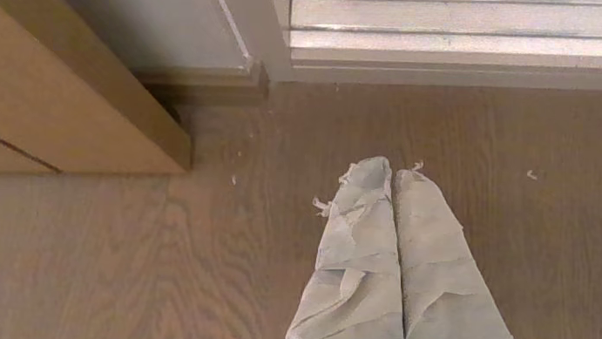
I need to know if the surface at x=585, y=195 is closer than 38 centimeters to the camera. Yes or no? no
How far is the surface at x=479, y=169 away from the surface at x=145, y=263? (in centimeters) 41.5 centimeters
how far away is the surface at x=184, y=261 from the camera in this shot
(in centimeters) 66.9 centimeters
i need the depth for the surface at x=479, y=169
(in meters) 0.665 meters
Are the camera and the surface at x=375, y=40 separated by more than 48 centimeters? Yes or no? yes
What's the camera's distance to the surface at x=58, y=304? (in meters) 0.670 meters
